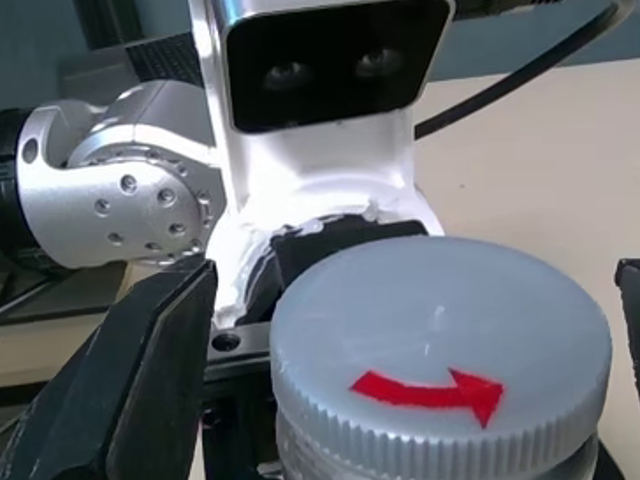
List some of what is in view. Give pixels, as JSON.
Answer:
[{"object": "bottle", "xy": [431, 419]}]

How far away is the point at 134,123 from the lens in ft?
0.696

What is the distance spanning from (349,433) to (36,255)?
17.6cm

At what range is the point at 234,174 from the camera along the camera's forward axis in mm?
168

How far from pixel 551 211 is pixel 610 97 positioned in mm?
215

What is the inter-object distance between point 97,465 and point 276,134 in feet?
0.319

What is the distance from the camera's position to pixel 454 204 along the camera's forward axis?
455 mm

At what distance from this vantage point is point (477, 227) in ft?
1.397

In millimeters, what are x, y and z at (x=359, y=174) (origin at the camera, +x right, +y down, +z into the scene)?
(10, -16, 174)

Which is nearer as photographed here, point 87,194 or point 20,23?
point 87,194

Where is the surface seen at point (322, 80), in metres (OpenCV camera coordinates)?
(0.000, -0.032, 0.140)

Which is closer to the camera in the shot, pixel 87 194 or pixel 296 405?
pixel 296 405

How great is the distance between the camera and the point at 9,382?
1.197m

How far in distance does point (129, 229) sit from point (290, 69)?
4.23 inches

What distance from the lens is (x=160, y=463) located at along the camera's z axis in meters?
0.094

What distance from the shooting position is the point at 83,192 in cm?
21.4

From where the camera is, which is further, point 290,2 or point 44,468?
point 290,2

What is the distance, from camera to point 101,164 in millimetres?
212
